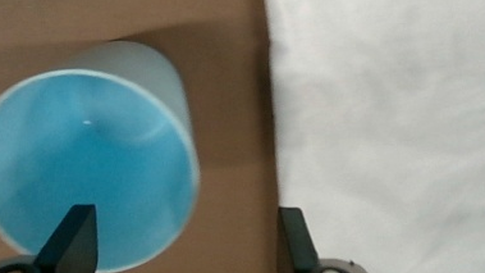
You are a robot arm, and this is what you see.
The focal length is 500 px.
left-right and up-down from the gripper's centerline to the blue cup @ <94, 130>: left by 51 mm, up by 22 mm
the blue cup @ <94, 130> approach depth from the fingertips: 85 mm
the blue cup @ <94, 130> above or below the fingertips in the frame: above
